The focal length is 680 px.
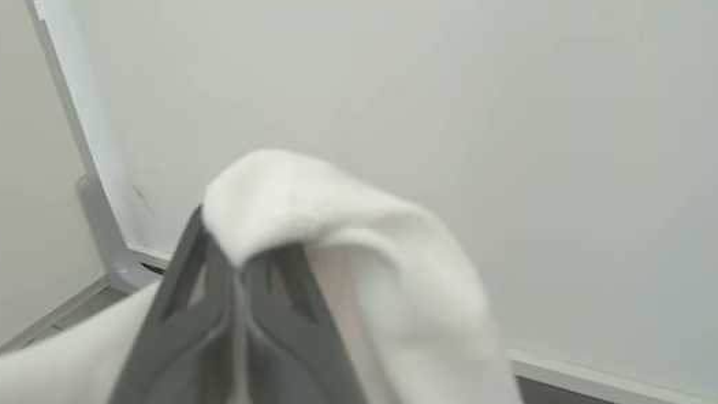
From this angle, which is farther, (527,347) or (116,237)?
(116,237)

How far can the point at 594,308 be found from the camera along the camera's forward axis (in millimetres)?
653

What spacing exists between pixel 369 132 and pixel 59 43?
1.524 ft

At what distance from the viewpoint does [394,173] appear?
2.308 feet

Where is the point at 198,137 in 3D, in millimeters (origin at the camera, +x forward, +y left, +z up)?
(846, 205, 84)

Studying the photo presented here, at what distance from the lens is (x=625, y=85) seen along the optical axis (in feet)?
1.80

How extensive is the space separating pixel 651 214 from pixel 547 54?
157 millimetres

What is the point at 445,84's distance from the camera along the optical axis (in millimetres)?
628

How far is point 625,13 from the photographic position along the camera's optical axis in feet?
1.71

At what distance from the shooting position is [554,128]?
0.59m

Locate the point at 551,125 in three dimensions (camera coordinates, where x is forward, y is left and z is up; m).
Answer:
(0.593, -0.163, 0.065)

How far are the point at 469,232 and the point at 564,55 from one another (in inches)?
7.88

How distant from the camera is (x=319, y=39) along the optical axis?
678 millimetres

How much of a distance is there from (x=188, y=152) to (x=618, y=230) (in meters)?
0.53

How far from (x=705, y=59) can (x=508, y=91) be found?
14.9cm

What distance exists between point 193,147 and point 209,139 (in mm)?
36

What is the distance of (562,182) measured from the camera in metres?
0.61

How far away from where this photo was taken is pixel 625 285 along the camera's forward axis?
62.5 cm

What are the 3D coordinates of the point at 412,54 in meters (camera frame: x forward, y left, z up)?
(0.631, -0.049, 0.137)
